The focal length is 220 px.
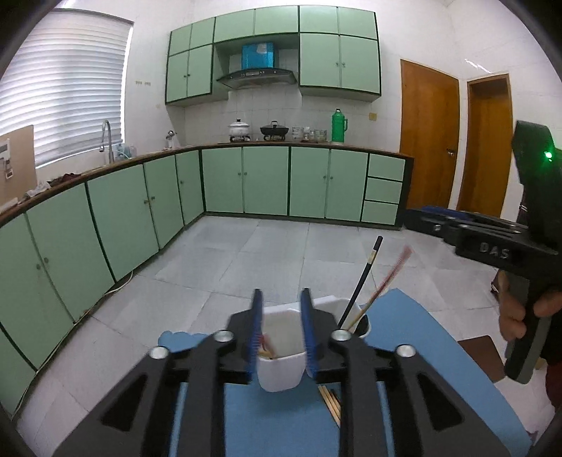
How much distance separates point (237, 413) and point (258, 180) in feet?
6.52

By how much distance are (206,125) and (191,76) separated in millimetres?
725

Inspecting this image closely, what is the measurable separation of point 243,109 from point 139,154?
1278mm

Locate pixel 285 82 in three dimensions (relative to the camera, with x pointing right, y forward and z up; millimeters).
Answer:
(52, 1909, 1711)

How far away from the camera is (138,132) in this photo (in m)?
1.62

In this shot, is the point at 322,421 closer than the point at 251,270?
Yes

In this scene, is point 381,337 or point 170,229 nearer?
point 381,337

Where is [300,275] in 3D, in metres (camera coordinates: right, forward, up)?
(0.127, 1.367, -0.234)

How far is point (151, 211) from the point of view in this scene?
1.39 meters

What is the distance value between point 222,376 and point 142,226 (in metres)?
1.58

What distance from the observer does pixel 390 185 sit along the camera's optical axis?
5.914 feet

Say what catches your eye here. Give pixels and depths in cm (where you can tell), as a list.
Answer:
- black chopstick [362, 281]: 27.6 cm
- brown board [485, 355]
- white utensil holder [281, 355]
- blue mat [415, 338]: 33.8 cm

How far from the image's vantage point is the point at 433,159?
2.02 m

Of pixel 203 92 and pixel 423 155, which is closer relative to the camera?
pixel 203 92

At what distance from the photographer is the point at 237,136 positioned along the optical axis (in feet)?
6.72

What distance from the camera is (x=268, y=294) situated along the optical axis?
3.958ft

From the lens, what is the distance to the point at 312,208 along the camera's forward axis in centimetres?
207.0

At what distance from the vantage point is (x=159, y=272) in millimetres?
1333
